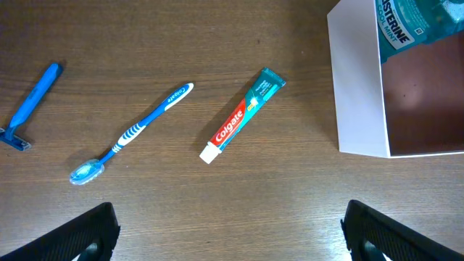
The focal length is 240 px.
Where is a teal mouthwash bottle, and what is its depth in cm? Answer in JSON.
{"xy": [416, 22], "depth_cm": 21.1}
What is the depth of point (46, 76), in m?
0.284
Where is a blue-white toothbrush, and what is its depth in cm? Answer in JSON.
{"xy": [90, 169], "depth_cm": 28.3}
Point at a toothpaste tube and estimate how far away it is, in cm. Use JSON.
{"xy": [270, 83], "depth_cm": 30.5}
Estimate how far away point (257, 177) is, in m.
0.311
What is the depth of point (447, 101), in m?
0.329
